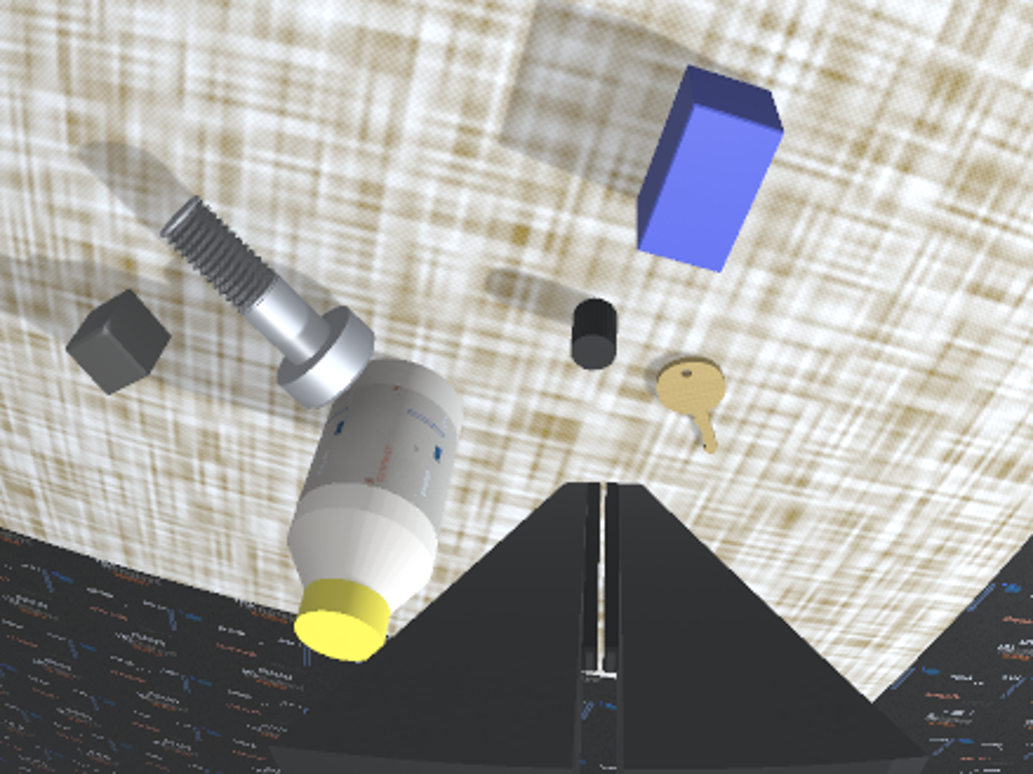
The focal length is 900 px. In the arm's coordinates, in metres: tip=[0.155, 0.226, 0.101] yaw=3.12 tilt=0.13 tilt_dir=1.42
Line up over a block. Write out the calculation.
Block: pixel (707, 168)
Going straight down, the gripper lands at: (619, 54)
Gap right in the image ≈ 0.025 m
Gap up in the image ≈ -0.022 m
Image right, in the arm's axes = (cos(yaw), sin(yaw)) = (cos(3.12), sin(3.12)) = (-1.000, 0.022)
Image up, in the arm's axes = (-sin(yaw), cos(yaw)) = (-0.022, -1.000)
Move = gap right × image right + gap up × image up = 0.025 × (-1.000, 0.022) + (-0.022) × (-0.022, -1.000) = (-0.025, 0.023) m
Target = tip + move = (0.155, 0.226) + (-0.025, 0.023) = (0.130, 0.249) m
Length of the move = √((-0.025)² + 0.023²) = 0.034 m
Lined up before the move (within 0.02 m)? 0.034 ≥ 0.02, so no
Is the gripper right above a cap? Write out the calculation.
Cap: pixel (594, 335)
Going straight down, the gripper lands at: (619, 54)
Gap right in the image ≈ -0.006 m
Gap up in the image ≈ -0.092 m
Image right, in the arm's axes = (cos(yaw), sin(yaw)) = (cos(3.12), sin(3.12)) = (-1.000, 0.022)
Image up, in the arm's axes = (-sin(yaw), cos(yaw)) = (-0.022, -1.000)
Move = gap right × image right + gap up × image up = -0.006 × (-1.000, 0.022) + (-0.092) × (-0.022, -1.000) = (0.008, 0.092) m
Target = tip + move = (0.155, 0.226) + (0.008, 0.092) = (0.163, 0.318) m
Length of the move = √(0.008² + 0.092²) = 0.092 m
Lined up (within 0.02 m)? 0.092 ≥ 0.02, so no
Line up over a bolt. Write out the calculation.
Bolt: pixel (276, 309)
Going straight down, the gripper lands at: (619, 54)
Gap right in the image ≈ -0.115 m
Gap up in the image ≈ -0.081 m
Image right, in the arm's axes = (cos(yaw), sin(yaw)) = (cos(3.12), sin(3.12)) = (-1.000, 0.022)
Image up, in the arm's axes = (-sin(yaw), cos(yaw)) = (-0.022, -1.000)
Move = gap right × image right + gap up × image up = -0.115 × (-1.000, 0.022) + (-0.081) × (-0.022, -1.000) = (0.117, 0.078) m
Target = tip + move = (0.155, 0.226) + (0.117, 0.078) = (0.272, 0.304) m
Length of the move = √(0.117² + 0.078²) = 0.141 m
Lined up before the move (within 0.02 m)? 0.141 ≥ 0.02, so no
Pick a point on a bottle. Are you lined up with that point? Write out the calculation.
Bottle: pixel (372, 504)
Going straight down, the gripper lands at: (619, 54)
Gap right in the image ≈ -0.076 m
Gap up in the image ≈ -0.125 m
Image right, in the arm's axes = (cos(yaw), sin(yaw)) = (cos(3.12), sin(3.12)) = (-1.000, 0.022)
Image up, in the arm's axes = (-sin(yaw), cos(yaw)) = (-0.022, -1.000)
Move = gap right × image right + gap up × image up = -0.076 × (-1.000, 0.022) + (-0.125) × (-0.022, -1.000) = (0.079, 0.123) m
Target = tip + move = (0.155, 0.226) + (0.079, 0.123) = (0.234, 0.349) m
Length of the move = √(0.079² + 0.123²) = 0.146 m
Lined up (within 0.02 m)? 0.146 ≥ 0.02, so no
